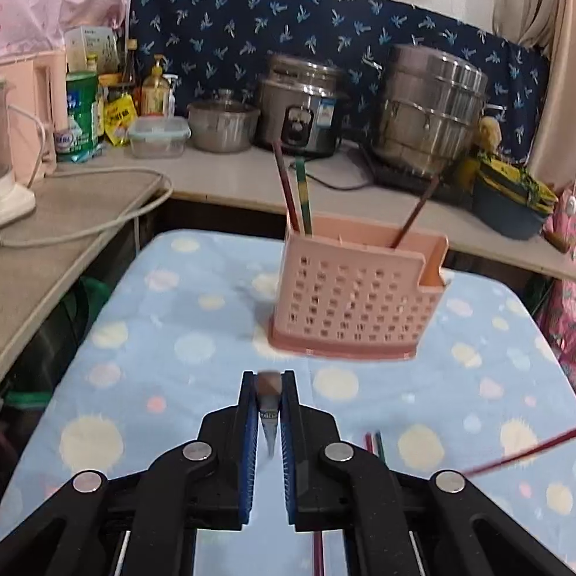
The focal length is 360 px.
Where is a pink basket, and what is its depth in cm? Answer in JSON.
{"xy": [353, 297], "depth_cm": 36.4}
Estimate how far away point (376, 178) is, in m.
0.824
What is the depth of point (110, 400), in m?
0.319
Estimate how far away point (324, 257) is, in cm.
33.9
